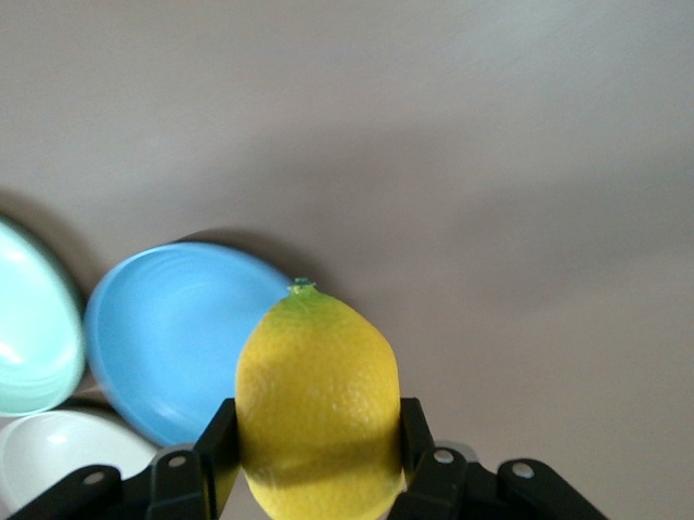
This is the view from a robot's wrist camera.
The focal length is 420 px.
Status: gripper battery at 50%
**Estimate, in the real 3D scene, the distance from the blue plate at x=175, y=330 to the lemon at x=317, y=402. A rough figure will do.**
24 centimetres

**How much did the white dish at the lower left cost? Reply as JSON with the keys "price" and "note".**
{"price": null, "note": "The photo can't show what it cost."}

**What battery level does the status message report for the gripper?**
50%

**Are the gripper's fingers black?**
Yes, they're black.

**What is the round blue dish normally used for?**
Serving or holding food

